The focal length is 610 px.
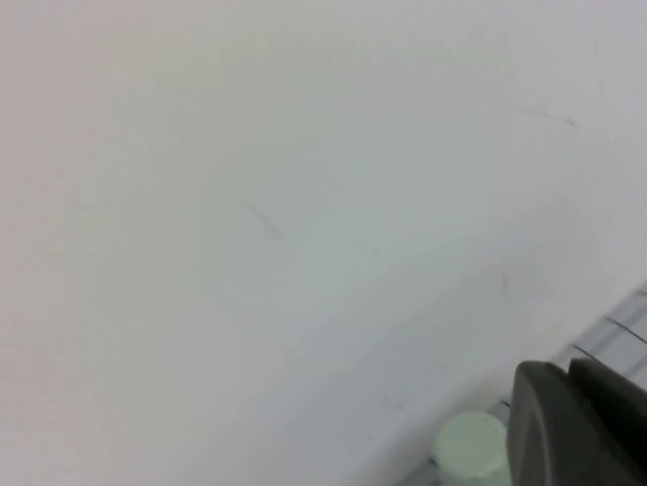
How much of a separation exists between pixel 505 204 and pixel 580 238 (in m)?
0.114

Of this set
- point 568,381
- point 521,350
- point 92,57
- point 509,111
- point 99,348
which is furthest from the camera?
point 521,350

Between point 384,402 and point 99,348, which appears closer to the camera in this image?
point 99,348

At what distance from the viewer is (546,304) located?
608mm

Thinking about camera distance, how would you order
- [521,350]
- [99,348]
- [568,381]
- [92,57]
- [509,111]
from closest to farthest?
1. [568,381]
2. [92,57]
3. [99,348]
4. [509,111]
5. [521,350]

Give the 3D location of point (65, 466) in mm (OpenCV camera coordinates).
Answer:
(-187, 155, 443)

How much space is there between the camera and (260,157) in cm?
40.3

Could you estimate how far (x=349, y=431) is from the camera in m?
0.565

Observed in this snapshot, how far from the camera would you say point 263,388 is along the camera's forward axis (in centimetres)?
49.6

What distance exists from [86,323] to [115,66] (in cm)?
16.4

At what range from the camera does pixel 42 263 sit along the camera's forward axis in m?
0.370

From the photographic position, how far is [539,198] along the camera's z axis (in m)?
0.547

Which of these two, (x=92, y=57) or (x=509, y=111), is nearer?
(x=92, y=57)

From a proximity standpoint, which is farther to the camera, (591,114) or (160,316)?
(591,114)

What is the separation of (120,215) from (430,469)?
0.415 meters

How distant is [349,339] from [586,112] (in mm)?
280

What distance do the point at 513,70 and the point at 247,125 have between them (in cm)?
21.9

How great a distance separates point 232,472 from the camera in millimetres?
522

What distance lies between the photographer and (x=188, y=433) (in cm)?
48.4

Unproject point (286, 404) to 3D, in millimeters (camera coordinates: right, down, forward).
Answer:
(-34, 130, 516)

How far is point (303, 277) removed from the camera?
1.517 ft

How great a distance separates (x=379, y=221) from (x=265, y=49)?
15.9cm

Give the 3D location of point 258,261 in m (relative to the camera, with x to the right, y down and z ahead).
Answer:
(-0.049, 0.009, 0.438)
